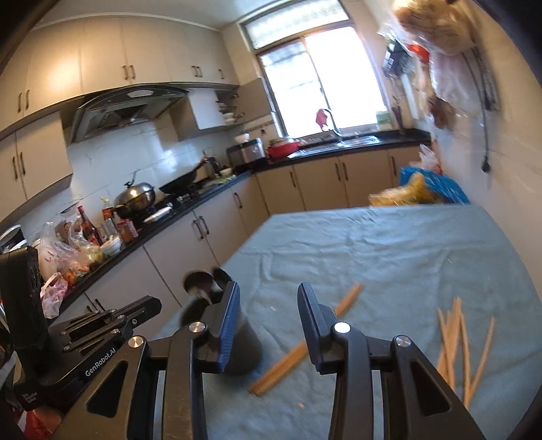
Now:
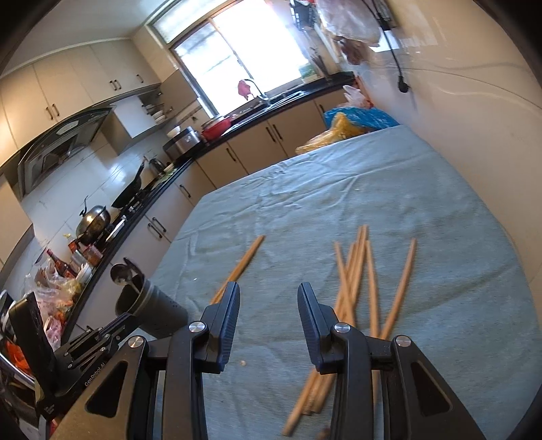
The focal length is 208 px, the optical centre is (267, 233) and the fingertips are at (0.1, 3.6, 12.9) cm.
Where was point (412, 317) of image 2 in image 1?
[487, 379]
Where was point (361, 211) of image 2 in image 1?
[455, 284]
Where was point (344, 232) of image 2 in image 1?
[441, 301]
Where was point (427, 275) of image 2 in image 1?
[499, 349]
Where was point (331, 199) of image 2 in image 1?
[428, 265]
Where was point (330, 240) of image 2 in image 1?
[430, 305]
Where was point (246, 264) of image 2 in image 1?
[345, 310]
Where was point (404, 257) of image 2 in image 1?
[485, 332]
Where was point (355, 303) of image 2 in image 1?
[453, 365]
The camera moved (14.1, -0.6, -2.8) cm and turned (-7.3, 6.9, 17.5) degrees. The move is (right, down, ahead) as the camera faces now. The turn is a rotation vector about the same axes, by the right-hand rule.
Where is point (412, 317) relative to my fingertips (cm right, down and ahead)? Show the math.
In image 1: (487, 379)
Lens distortion: too large to triangulate
Estimated depth ≈ 15.3 cm
Right of the camera ≈ 14.1 cm
Down from the camera ≈ 8.1 cm
From the fingertips = (right, down, depth) - fingertips = (14.1, 8.1, 15.3) - (0.1, 3.6, 12.9) = (14.0, 4.5, 2.4) cm
Between the fingers? no
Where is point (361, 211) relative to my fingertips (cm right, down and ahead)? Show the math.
In image 1: (455, 284)
Lens distortion: too large to triangulate
Estimated depth ≈ 29.3 cm
Right of the camera ≈ 14.5 cm
Down from the camera ≈ -3.4 cm
From the fingertips = (right, down, depth) - fingertips = (14.5, -3.4, 29.3) - (0.1, 3.6, 12.9) = (14.4, -7.0, 16.4) cm
Between the fingers? no
